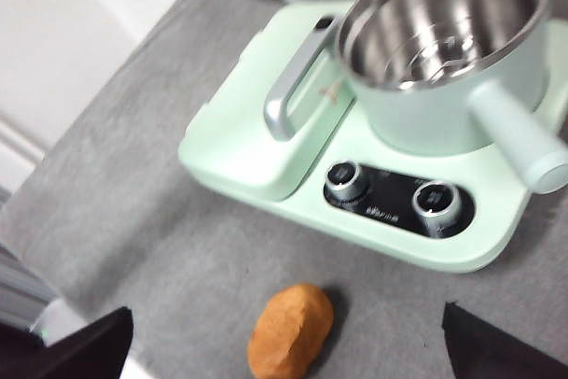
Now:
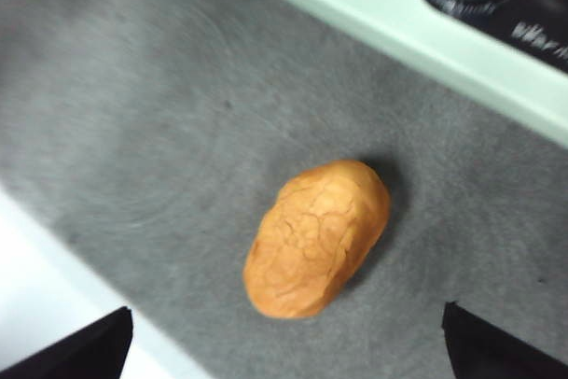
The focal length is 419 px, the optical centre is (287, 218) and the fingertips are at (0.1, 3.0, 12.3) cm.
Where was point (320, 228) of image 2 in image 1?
[286, 317]
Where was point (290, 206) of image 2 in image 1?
[271, 309]
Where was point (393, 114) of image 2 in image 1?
[335, 264]
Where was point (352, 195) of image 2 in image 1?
[302, 297]
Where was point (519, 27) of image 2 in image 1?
[368, 208]
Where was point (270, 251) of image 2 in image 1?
[261, 335]
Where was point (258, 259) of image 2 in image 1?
[254, 340]
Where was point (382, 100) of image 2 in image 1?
[330, 257]
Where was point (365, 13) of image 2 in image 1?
[305, 212]
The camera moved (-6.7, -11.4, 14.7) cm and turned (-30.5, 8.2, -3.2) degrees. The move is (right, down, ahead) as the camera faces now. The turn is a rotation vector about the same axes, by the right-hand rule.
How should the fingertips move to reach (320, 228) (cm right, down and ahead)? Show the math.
Same point in image 1: (286, 317)
Lens distortion: small
With the camera's turn undone = (286, 317) rotated by (30.5, -8.2, 3.2) degrees = (224, 86)
Shift in y = 86 - 228 = -142 px
Pixels from centre = 86 - 218 = -132 px
Depth = (focal length * move down - pixels from centre * move ahead) / shift = (419 * (-11.4) - (-132) * 14.7) / (-142) = (-4776.6 - (-1940.4)) / (-142) = -2836.2 / (-142) = 20.0 cm
Right of the camera = (x - centre x) * depth / focal length = (320 - 287) * 20.0 / 419 = 1.6 cm
Down from the camera = (y - centre y) * depth / focal length = (228 - 218) * 20.0 / 419 = 0.5 cm
Offset = (right, down, depth) - fingertips = (1.6, 0.5, 20.0) - (0.1, 3.0, 12.3) = (1.5, -2.5, 7.7) cm
Between the fingers? no
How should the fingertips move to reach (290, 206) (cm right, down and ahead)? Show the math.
Same point in image 1: (271, 309)
Lens distortion: small
With the camera's turn undone = (271, 309) rotated by (30.5, -8.2, 3.2) degrees = (209, 76)
Shift in y = 76 - 206 = -130 px
Pixels from centre = 76 - 218 = -142 px
Depth = (focal length * move down - pixels from centre * move ahead) / shift = (419 * (-11.4) - (-142) * 14.7) / (-130) = (-4776.6 - (-2087.4)) / (-130) = -2689.2 / (-130) = 20.7 cm
Right of the camera = (x - centre x) * depth / focal length = (290 - 287) * 20.7 / 419 = 0.1 cm
Down from the camera = (y - centre y) * depth / focal length = (206 - 218) * 20.7 / 419 = -0.6 cm
Offset = (right, down, depth) - fingertips = (0.1, -0.6, 20.7) - (0.1, 3.0, 12.3) = (0.0, -3.6, 8.4) cm
Between the fingers? no
